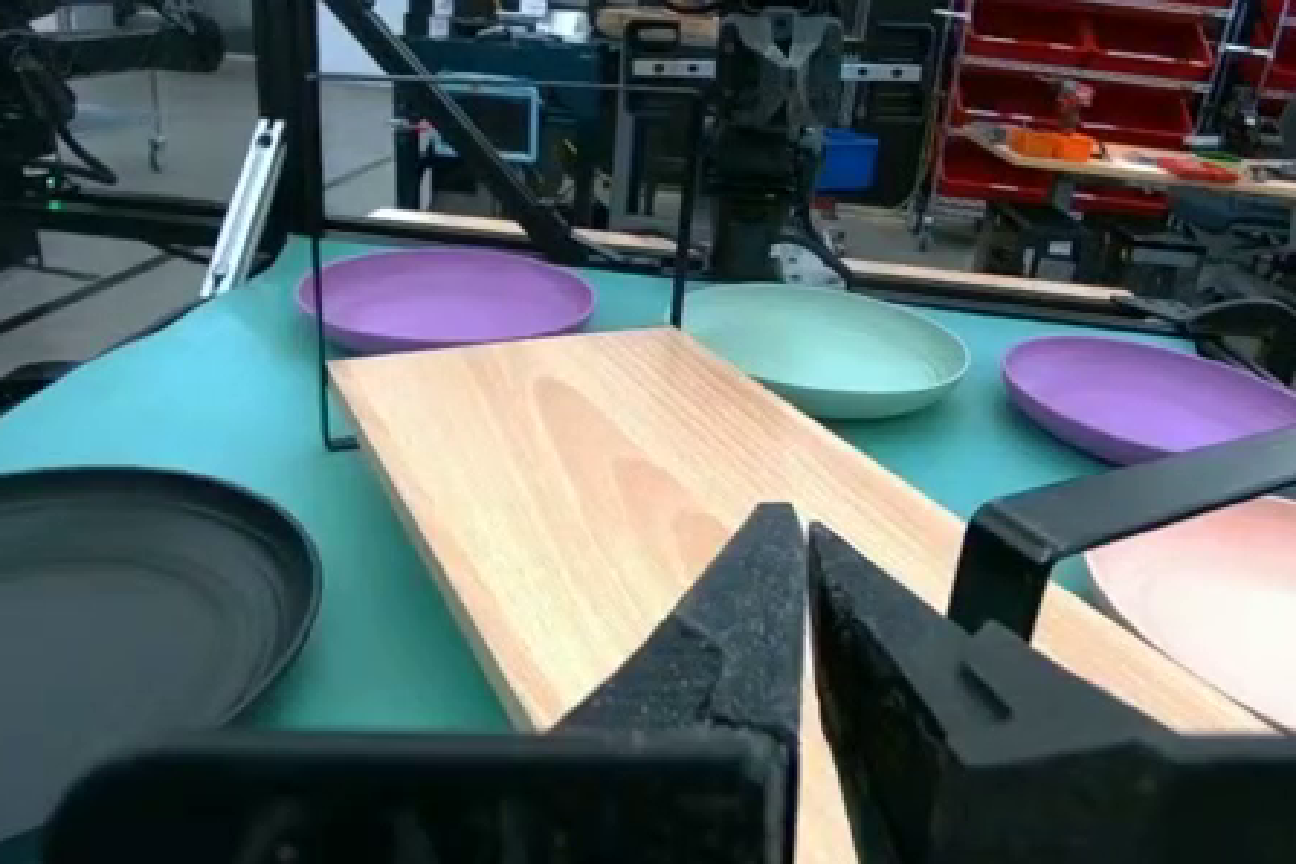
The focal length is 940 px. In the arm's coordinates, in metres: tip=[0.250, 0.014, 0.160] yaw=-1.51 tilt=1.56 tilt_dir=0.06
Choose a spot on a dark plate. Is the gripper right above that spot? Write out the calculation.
Dark plate: at (27, 619)
Going straight down, the gripper lands: below the picture
Error right in the picture ≈ -0.228 m
Error up in the picture ≈ 0.171 m
Picture right, in the arm's axes = (cos(yaw), sin(yaw)) = (cos(-1.51), sin(-1.51)) = (0.061, -0.998)
Picture up, in the arm's axes = (-sin(yaw), cos(yaw)) = (0.998, 0.061)
Move = error right · picture right + error up · picture up = -0.228 · (0.061, -0.998) + 0.171 · (0.998, 0.061) = (0.157, 0.238) m
Target = tip + move = (0.250, 0.014) + (0.157, 0.238) = (0.407, 0.252) m
Distance to move = √(0.157² + 0.238²) = 0.285 m
Lined up (within 0.02 m)? 0.285 ≥ 0.02, so no
